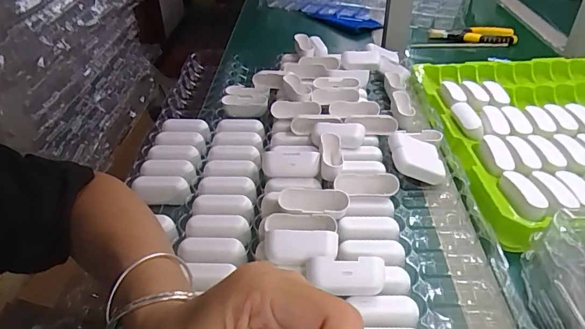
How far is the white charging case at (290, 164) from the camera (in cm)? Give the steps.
Endpoints: (262, 164), (319, 164)
True size ≈ 6.4 cm
Apparent size = 319 − 262 = 57 px
Focal length ≈ 430 px
Distance = focal length × true size ÷ apparent size = 430 × 6.4 ÷ 57 = 48.3 cm
